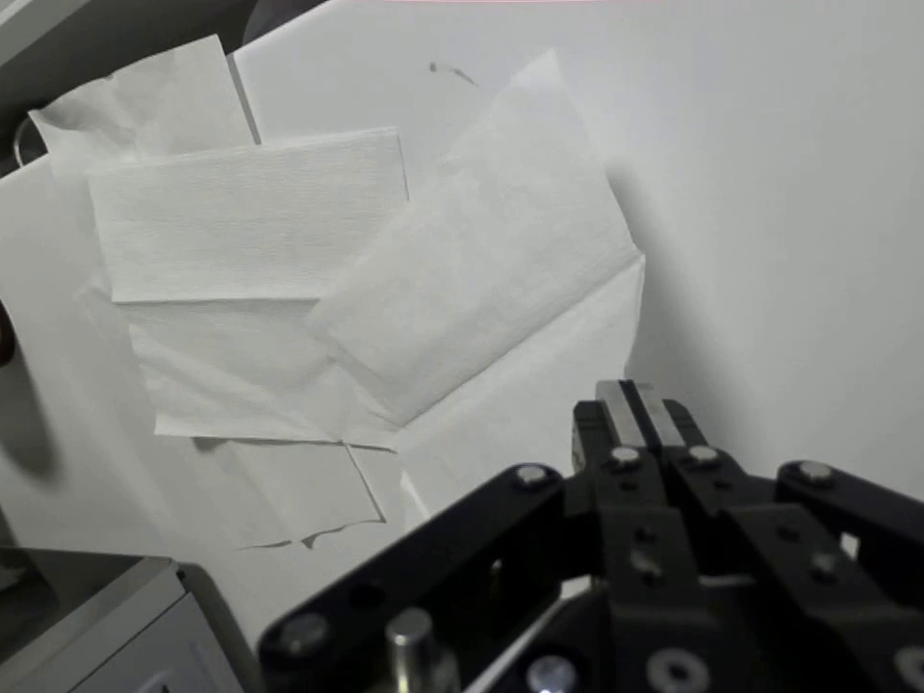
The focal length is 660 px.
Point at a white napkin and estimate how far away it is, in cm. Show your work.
Location: (504, 243)
Edge pixels: (427, 186), (534, 332)
Size in pixels = sqrt((534 - 427)**2 + (332 - 186)**2) = 181 px
Real size ~ 7.6 cm
Distance = focal length * real size / size in pixels = 660 * 7.6 / 181 = 27.7 cm
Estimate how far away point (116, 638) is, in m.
0.415
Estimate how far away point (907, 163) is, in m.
0.201
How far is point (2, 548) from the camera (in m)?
0.608
